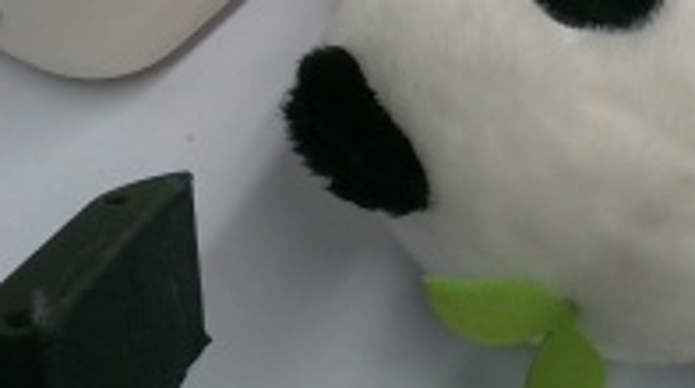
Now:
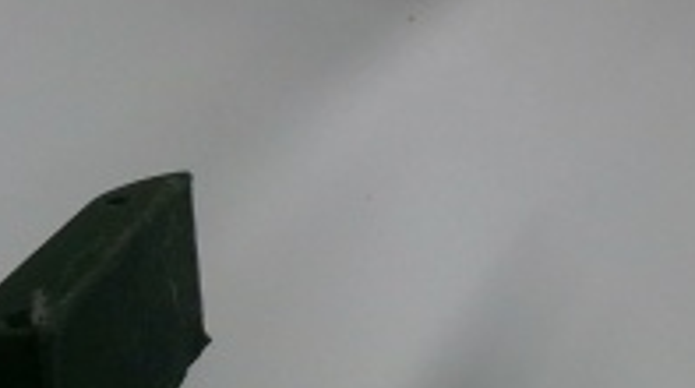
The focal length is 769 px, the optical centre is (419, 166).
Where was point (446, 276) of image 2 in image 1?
out of view
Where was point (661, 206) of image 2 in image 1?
hidden
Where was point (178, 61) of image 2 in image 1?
out of view
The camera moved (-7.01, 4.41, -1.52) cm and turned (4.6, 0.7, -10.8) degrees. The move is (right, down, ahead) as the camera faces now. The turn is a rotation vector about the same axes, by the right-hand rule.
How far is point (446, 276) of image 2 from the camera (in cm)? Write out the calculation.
Match in image 1: out of view, so can't triangulate
Depth by eye ≈ 19.6 cm
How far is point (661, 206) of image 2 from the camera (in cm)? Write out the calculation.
Match in image 1: hidden, so can't triangulate
Depth by eye ≈ 22.7 cm
